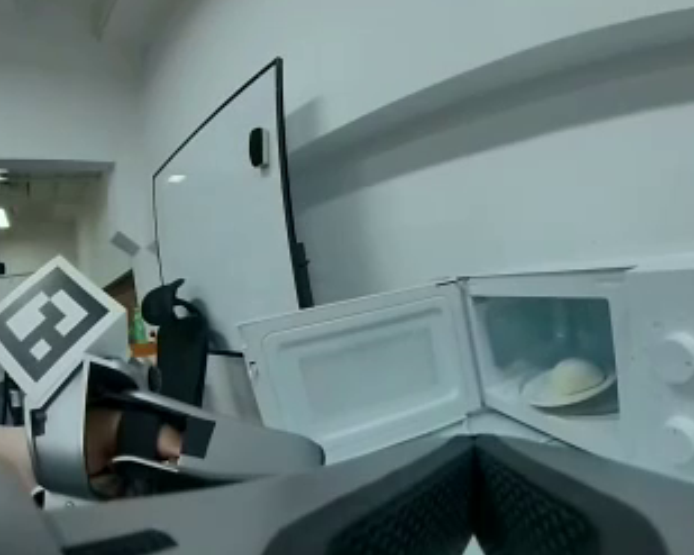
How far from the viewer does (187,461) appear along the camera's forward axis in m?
0.154

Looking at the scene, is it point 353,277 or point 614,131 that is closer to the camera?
point 614,131

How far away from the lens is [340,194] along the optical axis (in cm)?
123.4

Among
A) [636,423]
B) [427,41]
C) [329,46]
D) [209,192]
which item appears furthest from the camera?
[209,192]

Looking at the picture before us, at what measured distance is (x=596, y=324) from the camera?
0.562 meters

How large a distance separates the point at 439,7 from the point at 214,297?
124.1 cm

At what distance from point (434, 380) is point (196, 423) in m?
0.464

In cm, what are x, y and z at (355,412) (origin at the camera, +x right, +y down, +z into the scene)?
(0.7, 21.7, 54.7)

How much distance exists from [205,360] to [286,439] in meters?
1.247

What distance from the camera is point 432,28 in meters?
0.751

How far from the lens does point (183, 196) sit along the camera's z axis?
5.002 ft

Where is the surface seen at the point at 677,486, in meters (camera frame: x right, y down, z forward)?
(0.070, 0.052, 0.047)

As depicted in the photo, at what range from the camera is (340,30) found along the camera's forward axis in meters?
0.980

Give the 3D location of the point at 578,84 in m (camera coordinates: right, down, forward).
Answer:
(0.551, -0.503, 0.642)

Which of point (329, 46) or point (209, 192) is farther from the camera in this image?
point (209, 192)

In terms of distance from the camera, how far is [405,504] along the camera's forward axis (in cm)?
7.3

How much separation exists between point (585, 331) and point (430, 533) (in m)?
0.687

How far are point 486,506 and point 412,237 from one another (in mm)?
995

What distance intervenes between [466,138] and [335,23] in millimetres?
601

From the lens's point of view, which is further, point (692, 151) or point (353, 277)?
point (353, 277)

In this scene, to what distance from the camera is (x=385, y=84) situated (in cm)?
87.2

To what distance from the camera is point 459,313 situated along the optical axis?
21.81 inches

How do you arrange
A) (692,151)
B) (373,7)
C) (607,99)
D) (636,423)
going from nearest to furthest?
(636,423) < (692,151) < (607,99) < (373,7)
